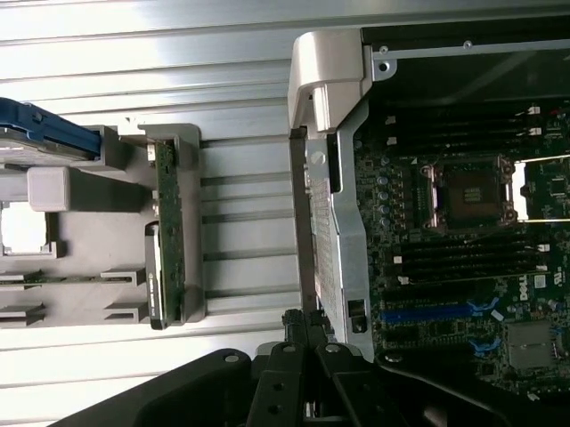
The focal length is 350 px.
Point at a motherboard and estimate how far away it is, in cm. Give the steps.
Pixel: (461, 184)
Edge pixels: (461, 105), (461, 362)
Size in pixels = 362 - 105 = 257 px
Physical size ≈ 26.3 cm
Depth = focal length × physical size / size in pixels = 350 × 26.3 / 257 = 35.8 cm
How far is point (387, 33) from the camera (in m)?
0.201
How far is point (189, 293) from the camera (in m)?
0.344
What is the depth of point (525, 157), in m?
0.355
